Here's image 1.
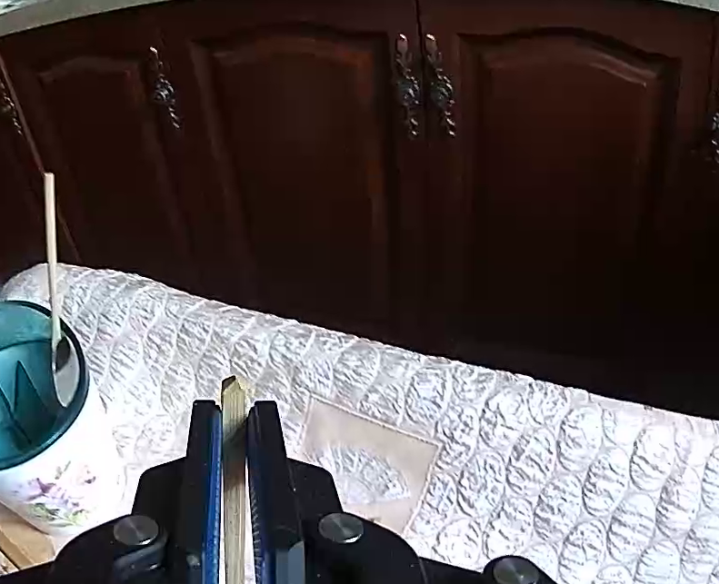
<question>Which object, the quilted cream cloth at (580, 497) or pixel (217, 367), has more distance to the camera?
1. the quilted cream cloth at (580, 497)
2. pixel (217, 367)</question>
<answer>2</answer>
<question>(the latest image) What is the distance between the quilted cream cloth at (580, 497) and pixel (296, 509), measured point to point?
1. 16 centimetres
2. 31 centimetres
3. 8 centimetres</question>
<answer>2</answer>
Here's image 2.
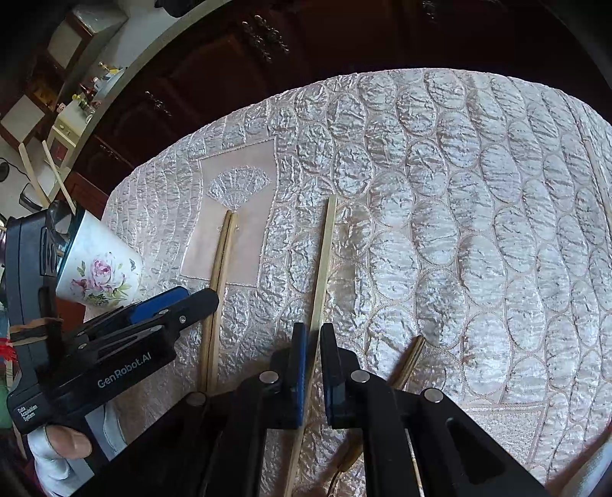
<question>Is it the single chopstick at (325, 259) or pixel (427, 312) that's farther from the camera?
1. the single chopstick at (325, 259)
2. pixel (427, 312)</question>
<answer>1</answer>
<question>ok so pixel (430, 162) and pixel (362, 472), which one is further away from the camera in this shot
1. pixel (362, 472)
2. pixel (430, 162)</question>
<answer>2</answer>
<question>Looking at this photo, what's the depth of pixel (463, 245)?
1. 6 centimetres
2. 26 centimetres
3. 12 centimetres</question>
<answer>3</answer>
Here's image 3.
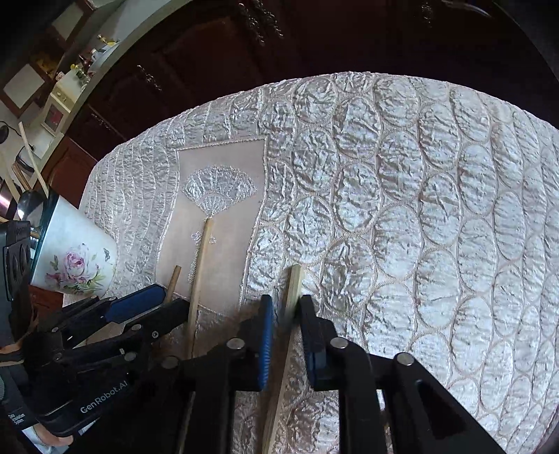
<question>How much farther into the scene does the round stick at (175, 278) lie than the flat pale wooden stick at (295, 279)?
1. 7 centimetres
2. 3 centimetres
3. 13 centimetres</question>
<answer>2</answer>
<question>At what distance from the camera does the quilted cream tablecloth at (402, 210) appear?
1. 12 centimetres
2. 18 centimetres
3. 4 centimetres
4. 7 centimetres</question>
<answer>1</answer>
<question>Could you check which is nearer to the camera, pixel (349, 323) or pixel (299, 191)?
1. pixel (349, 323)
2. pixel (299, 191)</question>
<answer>1</answer>
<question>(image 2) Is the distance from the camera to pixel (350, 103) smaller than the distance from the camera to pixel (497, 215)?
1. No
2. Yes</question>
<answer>1</answer>
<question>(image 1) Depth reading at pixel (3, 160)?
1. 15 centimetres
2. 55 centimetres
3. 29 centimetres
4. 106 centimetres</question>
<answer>4</answer>
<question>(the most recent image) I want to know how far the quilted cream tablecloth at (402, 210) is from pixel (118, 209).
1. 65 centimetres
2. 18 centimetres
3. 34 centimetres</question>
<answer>3</answer>
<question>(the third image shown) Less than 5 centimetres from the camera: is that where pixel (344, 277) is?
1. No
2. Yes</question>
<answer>1</answer>
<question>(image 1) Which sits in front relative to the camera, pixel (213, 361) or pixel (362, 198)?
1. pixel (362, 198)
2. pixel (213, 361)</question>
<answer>2</answer>
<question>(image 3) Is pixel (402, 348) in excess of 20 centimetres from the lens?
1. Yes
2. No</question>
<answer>2</answer>
